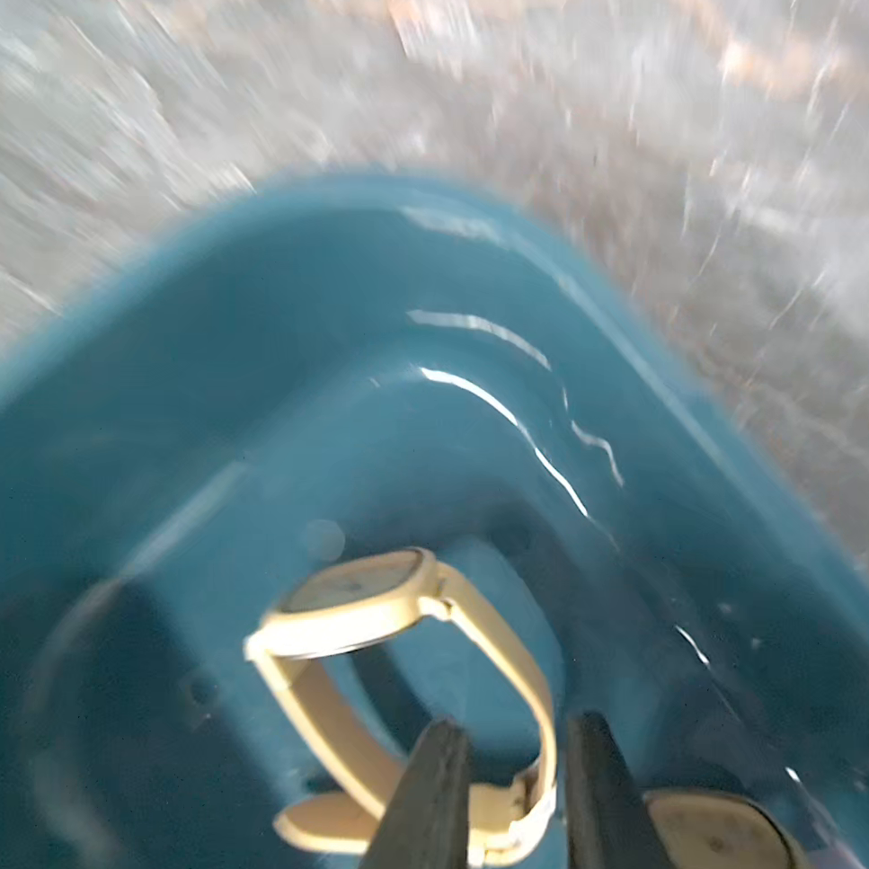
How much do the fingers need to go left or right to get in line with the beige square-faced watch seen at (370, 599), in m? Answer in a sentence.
Measured sideways from the fingers, the position of the beige square-faced watch seen at (370, 599) is 0.028 m to the left.

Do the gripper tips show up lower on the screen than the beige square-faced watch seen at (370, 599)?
Yes.

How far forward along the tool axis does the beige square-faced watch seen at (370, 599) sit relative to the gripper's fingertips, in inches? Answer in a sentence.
Only counting the approach direction, the beige square-faced watch seen at (370, 599) is forward of the fingertip plane by 1.1 in.

